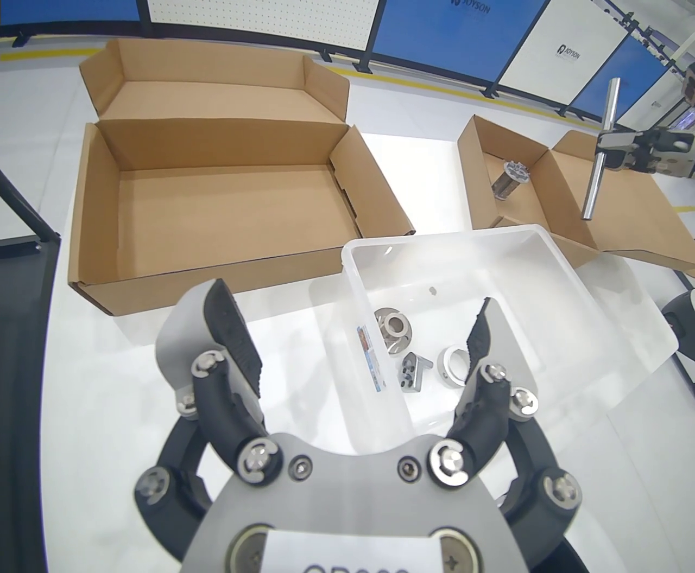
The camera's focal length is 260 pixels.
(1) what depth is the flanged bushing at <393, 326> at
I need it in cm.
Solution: 30.6 centimeters
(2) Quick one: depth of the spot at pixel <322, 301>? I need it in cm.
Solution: 31.2 centimeters
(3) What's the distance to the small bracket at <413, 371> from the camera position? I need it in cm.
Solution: 28.5 centimeters
